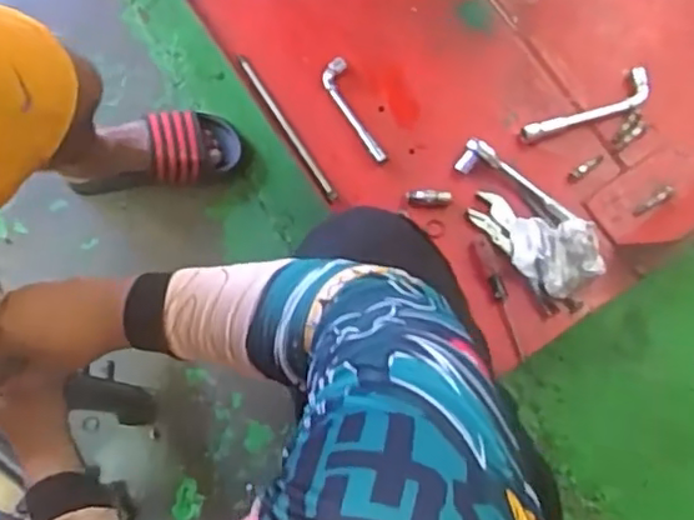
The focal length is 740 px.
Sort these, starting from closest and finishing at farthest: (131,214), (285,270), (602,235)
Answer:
(285,270), (602,235), (131,214)

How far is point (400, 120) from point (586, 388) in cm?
46.2

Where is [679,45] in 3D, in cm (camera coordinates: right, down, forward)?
(45.6, -29.3, 101.0)

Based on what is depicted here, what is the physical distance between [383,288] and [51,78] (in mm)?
331

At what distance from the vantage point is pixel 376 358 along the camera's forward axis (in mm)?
430

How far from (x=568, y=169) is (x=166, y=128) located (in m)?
0.59

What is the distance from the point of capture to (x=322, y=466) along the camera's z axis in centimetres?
33.2

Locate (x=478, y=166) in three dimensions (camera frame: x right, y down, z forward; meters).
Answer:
(0.175, -0.124, 0.979)

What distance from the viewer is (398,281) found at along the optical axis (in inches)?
20.27

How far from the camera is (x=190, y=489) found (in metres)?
1.06

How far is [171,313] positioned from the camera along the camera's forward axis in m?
0.59

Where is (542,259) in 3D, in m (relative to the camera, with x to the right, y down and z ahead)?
(0.245, -0.001, 0.924)

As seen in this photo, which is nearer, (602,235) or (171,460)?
(602,235)

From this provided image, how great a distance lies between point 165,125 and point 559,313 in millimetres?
641

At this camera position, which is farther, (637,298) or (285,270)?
(637,298)

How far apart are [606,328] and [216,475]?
0.60 meters

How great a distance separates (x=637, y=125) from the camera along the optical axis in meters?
0.98

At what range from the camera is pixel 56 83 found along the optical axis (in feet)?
2.01

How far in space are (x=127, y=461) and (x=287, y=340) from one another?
0.66 metres

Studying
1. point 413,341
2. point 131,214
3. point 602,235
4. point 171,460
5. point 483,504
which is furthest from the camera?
point 131,214

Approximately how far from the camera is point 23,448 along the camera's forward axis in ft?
2.27

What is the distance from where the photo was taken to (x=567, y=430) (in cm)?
106.2

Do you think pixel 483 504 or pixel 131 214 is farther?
pixel 131 214
